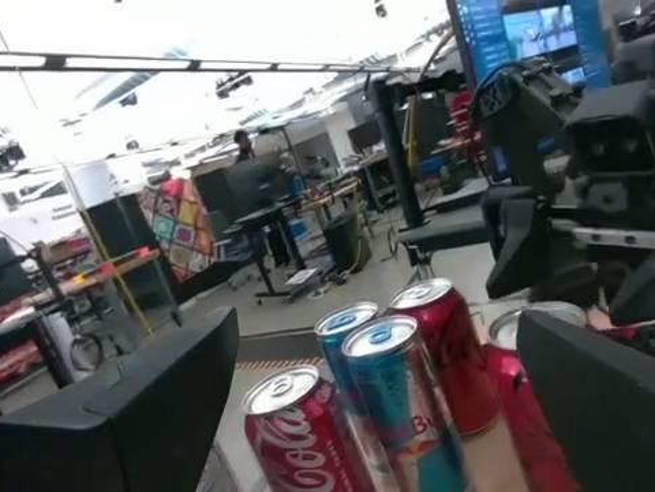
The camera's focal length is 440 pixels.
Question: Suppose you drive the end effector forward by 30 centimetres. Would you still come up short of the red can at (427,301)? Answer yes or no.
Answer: no

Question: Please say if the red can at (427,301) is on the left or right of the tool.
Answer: right

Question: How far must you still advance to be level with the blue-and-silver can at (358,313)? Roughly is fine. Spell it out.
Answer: twenty-one centimetres

